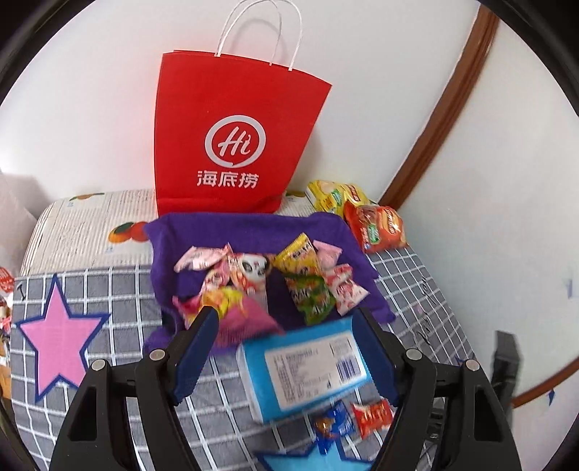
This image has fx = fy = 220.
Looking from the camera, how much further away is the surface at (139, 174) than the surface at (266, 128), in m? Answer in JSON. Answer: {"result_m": 0.076}
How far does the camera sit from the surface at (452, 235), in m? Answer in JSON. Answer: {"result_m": 0.542}
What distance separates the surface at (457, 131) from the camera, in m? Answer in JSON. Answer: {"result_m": 0.449}
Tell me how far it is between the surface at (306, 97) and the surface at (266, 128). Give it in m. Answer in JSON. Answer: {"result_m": 0.071}
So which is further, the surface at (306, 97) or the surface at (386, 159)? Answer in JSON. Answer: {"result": "surface at (386, 159)"}
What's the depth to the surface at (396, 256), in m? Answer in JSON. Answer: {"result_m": 0.496}
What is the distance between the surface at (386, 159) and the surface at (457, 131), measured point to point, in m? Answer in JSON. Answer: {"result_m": 0.271}
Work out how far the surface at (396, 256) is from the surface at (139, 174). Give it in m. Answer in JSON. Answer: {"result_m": 0.599}
